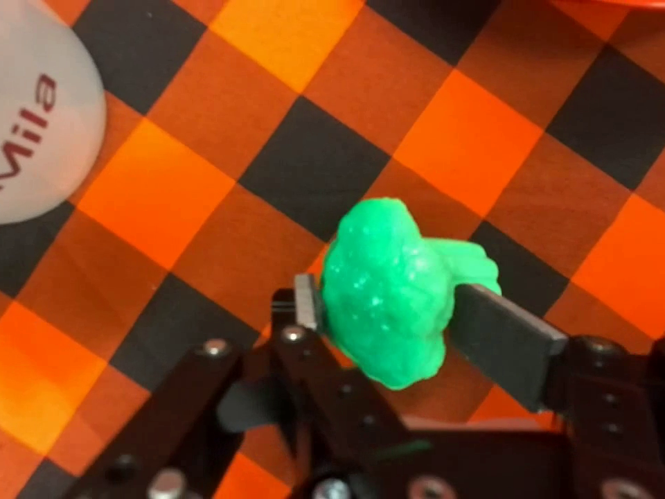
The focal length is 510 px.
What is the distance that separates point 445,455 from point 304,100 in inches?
5.72

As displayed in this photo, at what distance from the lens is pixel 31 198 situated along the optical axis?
161 mm

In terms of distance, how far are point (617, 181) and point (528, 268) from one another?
4.9 cm

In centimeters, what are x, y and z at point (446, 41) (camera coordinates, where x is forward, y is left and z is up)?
(20.0, -4.3, 8.0)

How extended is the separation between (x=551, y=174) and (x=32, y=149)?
18.2 centimetres

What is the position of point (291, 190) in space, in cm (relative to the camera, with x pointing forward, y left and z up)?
(19.5, 1.6, 2.3)

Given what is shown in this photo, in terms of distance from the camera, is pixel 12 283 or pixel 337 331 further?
pixel 12 283

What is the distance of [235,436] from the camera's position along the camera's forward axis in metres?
0.117

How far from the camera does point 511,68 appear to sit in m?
0.203

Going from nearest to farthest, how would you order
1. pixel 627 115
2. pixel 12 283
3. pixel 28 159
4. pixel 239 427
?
pixel 239 427 < pixel 28 159 < pixel 12 283 < pixel 627 115

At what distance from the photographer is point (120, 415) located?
0.623 feet

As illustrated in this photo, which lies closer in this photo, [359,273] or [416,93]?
[359,273]

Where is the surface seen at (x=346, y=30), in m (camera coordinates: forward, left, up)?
(0.196, -0.005, 0.084)

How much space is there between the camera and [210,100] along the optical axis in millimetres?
191

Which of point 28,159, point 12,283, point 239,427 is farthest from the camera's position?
point 12,283

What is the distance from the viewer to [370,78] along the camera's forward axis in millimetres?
197

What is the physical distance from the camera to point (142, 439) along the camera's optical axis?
8.8cm

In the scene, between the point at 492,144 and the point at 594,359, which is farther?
the point at 492,144

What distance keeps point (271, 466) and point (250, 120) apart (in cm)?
13.4

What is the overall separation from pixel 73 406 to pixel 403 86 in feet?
0.580

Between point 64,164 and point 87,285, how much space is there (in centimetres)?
5.0

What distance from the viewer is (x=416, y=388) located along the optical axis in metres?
0.202

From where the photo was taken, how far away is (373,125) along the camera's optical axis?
198 mm
